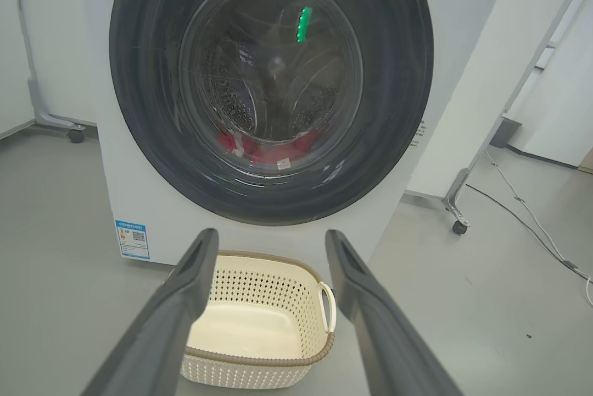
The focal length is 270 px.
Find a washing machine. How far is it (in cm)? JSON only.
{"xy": [272, 99], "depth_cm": 49.7}
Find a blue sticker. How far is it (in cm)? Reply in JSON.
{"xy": [130, 231], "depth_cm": 60.8}
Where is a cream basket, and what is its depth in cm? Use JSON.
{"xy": [260, 337], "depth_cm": 57.7}
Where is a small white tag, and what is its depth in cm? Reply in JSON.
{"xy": [284, 164], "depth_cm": 51.9}
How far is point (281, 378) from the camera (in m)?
0.440
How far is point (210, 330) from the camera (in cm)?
56.5
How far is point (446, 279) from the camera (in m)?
0.866
